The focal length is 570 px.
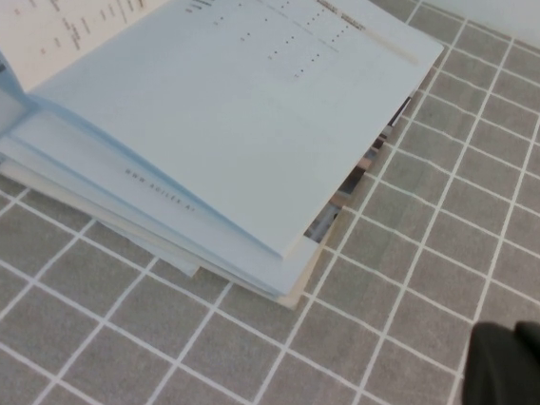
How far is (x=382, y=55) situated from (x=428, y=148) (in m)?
0.092

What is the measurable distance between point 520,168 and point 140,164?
0.937ft

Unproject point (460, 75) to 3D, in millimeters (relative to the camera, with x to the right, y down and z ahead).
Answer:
(164, -109, 498)

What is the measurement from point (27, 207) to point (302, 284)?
0.174 metres

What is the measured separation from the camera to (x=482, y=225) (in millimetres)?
406

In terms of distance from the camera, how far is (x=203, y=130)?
1.284 ft

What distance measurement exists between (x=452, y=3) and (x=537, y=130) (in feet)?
0.522

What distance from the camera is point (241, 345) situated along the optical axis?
12.81 inches

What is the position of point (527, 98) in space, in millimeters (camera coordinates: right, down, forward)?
(220, -89, 495)

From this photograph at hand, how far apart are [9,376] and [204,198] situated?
143 mm

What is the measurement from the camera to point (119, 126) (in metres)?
0.380

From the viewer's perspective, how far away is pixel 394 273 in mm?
370

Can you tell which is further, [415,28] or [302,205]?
[415,28]

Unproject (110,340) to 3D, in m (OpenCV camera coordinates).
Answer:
(-0.086, 0.075, 0.316)

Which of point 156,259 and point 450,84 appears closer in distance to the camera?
point 156,259

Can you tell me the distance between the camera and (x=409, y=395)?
325 mm

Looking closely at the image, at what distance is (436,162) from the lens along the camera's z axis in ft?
1.425

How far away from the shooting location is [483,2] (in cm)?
53.9

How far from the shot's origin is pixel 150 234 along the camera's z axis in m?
0.352

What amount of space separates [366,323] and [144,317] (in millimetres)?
131
